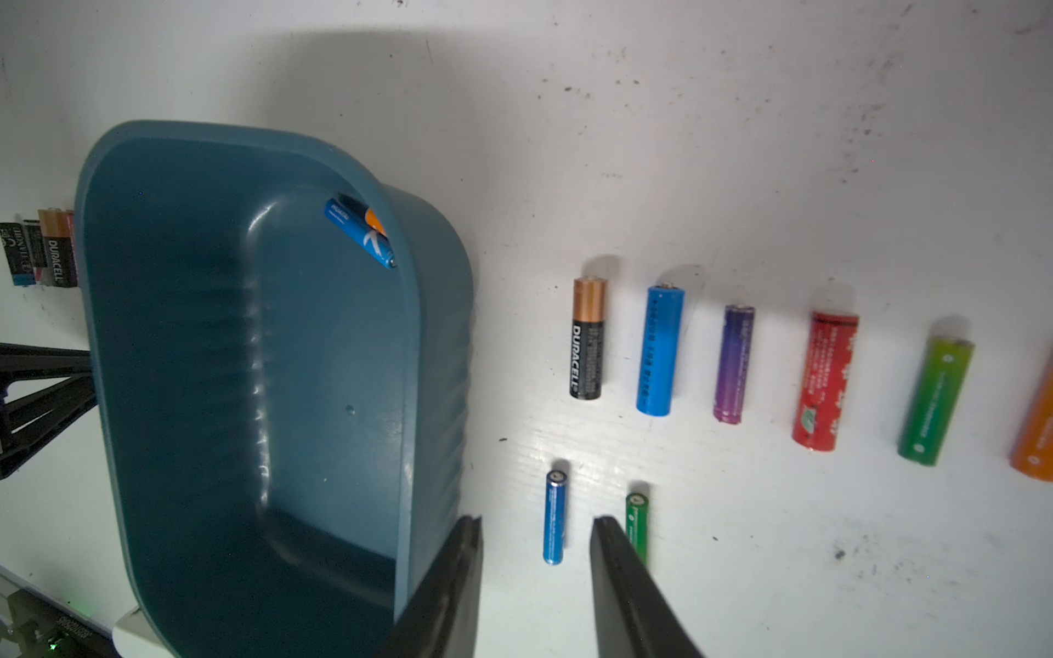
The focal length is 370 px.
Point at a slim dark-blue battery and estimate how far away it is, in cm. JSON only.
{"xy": [663, 295], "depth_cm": 14.1}
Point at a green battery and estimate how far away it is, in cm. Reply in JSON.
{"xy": [949, 355], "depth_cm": 12.3}
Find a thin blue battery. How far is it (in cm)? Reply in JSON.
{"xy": [352, 225], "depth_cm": 17.5}
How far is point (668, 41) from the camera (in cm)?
13.6
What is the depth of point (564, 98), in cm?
14.9
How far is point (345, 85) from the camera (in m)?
0.174
